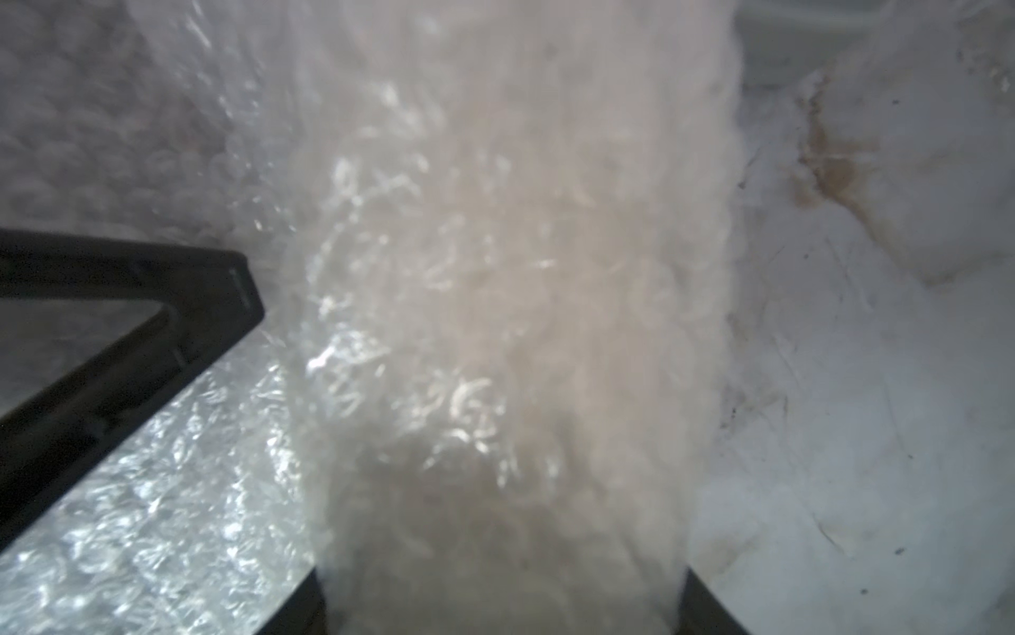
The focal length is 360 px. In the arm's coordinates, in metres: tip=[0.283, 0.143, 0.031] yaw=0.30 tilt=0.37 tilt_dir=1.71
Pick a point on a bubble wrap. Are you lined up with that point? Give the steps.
Bubble wrap: pixel (171, 547)
Going straight down, the gripper lands at: (499, 475)
Offset right in the image: about -0.101 m
Offset up in the image: about -0.017 m
Image right, in the arm's axes = (cos(yaw), sin(yaw)) = (cos(0.30), sin(0.30)) = (0.955, 0.296)
Image up, in the arm's axes = (-sin(yaw), cos(yaw)) = (-0.296, 0.955)
Move = offset right * image right + offset up * image up = -0.101 * (0.955, 0.296) + (-0.017) * (-0.296, 0.955) = (-0.091, -0.046) m
New position = tip + move = (0.283, 0.143) + (-0.091, -0.046) = (0.192, 0.097) m
Length of the move = sqrt((-0.091)^2 + (-0.046)^2) = 0.102 m
Lined up (within 0.02 m)? 0.102 >= 0.02, so no
